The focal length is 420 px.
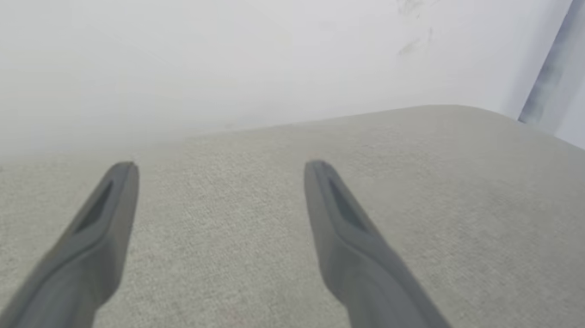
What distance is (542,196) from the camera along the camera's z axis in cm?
39.7

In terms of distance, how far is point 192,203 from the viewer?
297 mm

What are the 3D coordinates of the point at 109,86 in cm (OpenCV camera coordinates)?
(-23.1, -9.9, 50.6)

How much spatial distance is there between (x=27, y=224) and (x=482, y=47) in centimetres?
92.0

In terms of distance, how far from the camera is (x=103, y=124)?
52.4 centimetres

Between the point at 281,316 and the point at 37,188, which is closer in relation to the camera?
the point at 281,316

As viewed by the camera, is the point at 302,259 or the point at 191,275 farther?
the point at 302,259

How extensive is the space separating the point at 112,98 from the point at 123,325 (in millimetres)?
387

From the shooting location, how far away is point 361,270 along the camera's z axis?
76mm

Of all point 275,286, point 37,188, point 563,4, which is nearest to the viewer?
point 275,286

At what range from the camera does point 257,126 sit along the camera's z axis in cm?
67.3

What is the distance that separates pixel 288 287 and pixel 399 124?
31.8 cm

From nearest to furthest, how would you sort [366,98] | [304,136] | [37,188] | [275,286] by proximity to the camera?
[275,286] → [37,188] → [304,136] → [366,98]

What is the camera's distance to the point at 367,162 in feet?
1.30

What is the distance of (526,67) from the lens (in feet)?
3.49

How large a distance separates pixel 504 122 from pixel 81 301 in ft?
1.98

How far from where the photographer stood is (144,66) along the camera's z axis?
1.708 feet

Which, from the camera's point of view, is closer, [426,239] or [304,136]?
[426,239]

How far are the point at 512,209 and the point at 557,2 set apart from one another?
86.1cm

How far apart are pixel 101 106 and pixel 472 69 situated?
76.7cm

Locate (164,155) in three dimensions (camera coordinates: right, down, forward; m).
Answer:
(-0.112, -0.007, 0.361)

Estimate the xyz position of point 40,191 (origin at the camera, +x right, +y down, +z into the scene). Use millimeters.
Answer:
(-181, 20, 283)

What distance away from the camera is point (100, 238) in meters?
0.08
